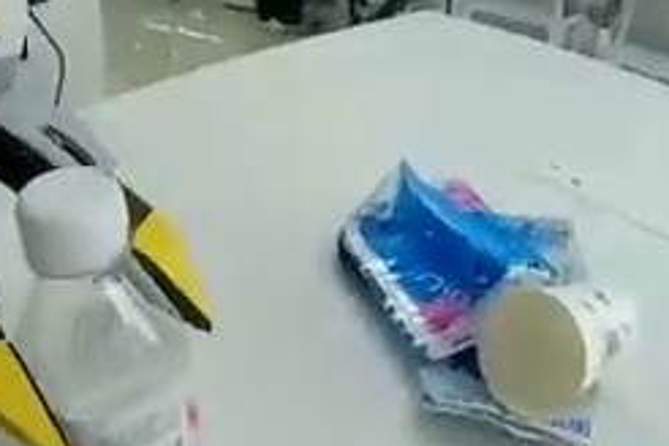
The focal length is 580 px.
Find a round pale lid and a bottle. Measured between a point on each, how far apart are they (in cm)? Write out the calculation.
Round pale lid: pixel (69, 210), depth ≈ 15.0 cm
Bottle: pixel (107, 354), depth ≈ 16.9 cm
Gap across the image ≈ 4.3 cm
Depth gap = 16.9 - 15.0 = 1.9 cm
Total distance = √(gap across the image² + depth gap²) = √(4.3² + 1.9²) = 4.7 cm
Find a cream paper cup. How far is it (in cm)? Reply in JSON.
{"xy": [547, 335], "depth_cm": 26.1}
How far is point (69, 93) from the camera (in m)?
2.048
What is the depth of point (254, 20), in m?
4.066
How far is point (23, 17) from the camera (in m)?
0.172
